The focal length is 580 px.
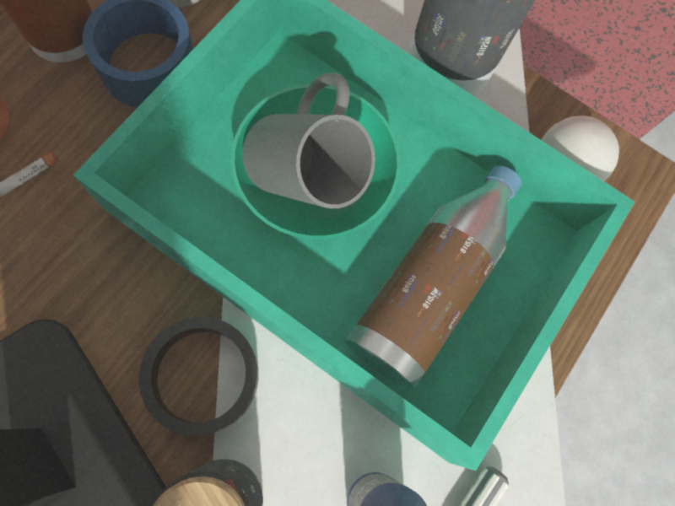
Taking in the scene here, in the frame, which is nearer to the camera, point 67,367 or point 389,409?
point 389,409

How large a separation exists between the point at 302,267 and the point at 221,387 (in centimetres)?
12.5

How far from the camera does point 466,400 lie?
501 mm

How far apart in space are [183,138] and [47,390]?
0.823 ft

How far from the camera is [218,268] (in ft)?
1.456

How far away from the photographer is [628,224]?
564mm

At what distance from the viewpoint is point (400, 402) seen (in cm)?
42.6

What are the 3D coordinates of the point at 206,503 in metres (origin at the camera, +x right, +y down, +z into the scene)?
(-0.077, 0.147, 0.338)

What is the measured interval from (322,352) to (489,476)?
17.6cm

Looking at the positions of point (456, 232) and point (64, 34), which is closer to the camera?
point (456, 232)

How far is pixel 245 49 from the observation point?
552 mm

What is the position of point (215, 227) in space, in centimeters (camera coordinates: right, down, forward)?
(-11.1, -2.3, 52.8)

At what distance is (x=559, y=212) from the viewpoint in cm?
54.5

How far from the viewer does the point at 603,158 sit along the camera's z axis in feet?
1.667

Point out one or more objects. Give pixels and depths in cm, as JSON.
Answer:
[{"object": "bottle", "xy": [435, 282], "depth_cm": 45.8}, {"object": "mug", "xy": [323, 155], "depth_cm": 52.0}]

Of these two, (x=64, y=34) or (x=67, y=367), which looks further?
(x=64, y=34)

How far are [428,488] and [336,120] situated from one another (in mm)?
312

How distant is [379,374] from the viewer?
50.2 centimetres
